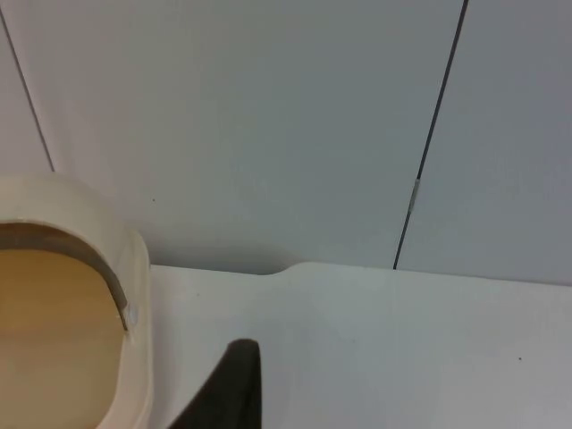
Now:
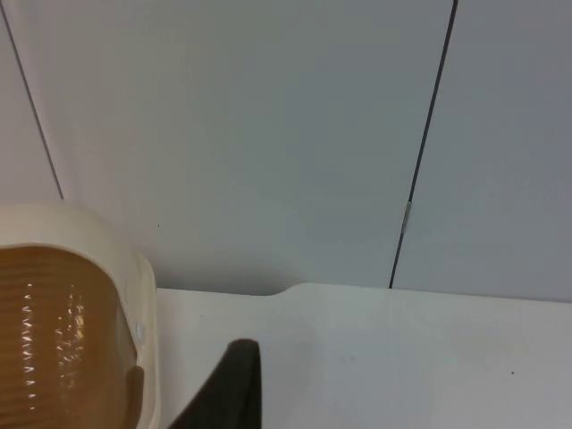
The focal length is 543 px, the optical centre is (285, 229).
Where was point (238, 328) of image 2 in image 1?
[235, 310]
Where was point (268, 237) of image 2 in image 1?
[268, 214]
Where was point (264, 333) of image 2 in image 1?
[262, 314]
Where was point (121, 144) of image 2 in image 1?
[114, 113]
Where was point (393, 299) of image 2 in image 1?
[397, 281]
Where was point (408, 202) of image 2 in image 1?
[416, 180]
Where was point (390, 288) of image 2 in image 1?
[394, 268]
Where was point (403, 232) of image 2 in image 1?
[409, 212]
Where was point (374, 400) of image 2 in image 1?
[375, 385]
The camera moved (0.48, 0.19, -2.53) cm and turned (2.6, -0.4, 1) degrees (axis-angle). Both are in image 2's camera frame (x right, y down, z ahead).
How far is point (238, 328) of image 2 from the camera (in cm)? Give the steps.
Same point in image 1: (235, 310)
Lens distortion: small
With the camera's turn undone = (235, 310) rotated by (-2.6, 0.4, -1) degrees = (240, 336)
Parallax in y = 336 - 328 = 8 px, too small to triangulate
Depth: about 65.7 cm
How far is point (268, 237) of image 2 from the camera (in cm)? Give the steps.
Same point in image 1: (268, 214)
Lens distortion: small
With the camera's turn undone = (268, 214) rotated by (-2.6, 0.4, -1) degrees = (272, 239)
Parallax in x = 272 - 268 = 4 px, too small to triangulate
Depth: about 66.1 cm
